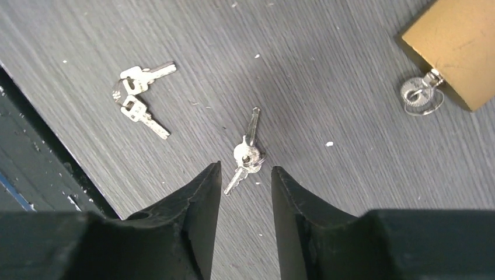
<question>How should I move, left or right, to get my gripper in line with the brass padlock?
A. left
B. right</question>
<answer>B</answer>
<question>left or right for the key at (133, 109)
A. right
B. left</question>
<answer>B</answer>
<question>What's the camera's distance to the key at (133, 109)?
A. 18.6 cm
B. 40.8 cm</question>
<answer>A</answer>
<question>3 cm forward along the gripper axis — would that still leave it short of the brass padlock?
A. No
B. Yes</question>
<answer>B</answer>
